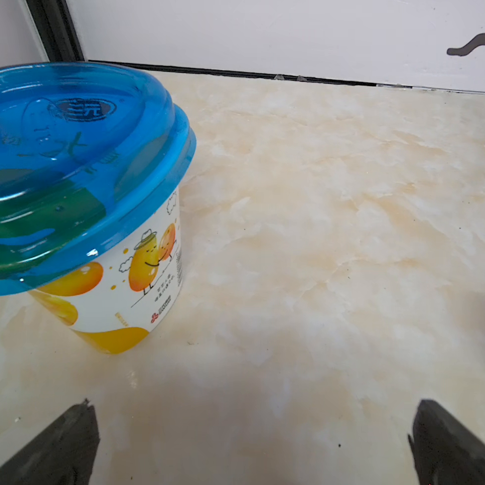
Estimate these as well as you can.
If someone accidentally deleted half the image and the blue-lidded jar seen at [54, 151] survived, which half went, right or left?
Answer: right
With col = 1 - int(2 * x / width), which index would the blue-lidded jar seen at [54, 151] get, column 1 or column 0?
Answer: column 1
